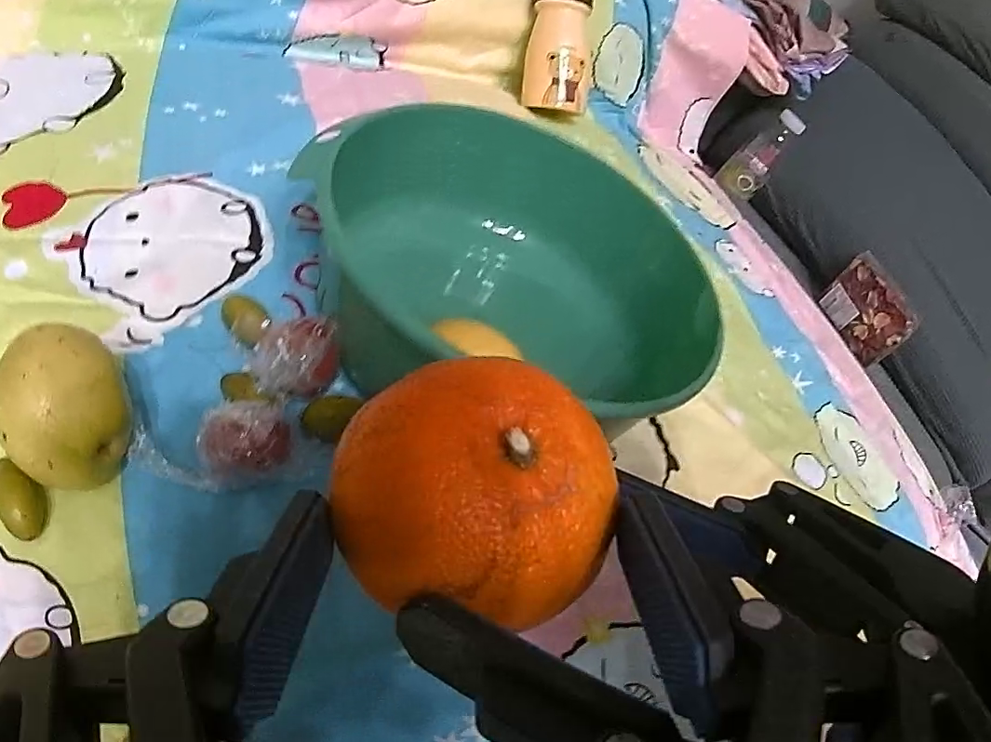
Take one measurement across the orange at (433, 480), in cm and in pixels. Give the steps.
True span ≈ 6.0 cm
Edge pixels: (332, 463), (616, 511)
Apparent span = √((616 − 332)² + (511 − 463)²) = 288 px
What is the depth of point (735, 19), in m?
0.637
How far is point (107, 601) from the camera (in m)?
0.150
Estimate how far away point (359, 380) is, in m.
0.240
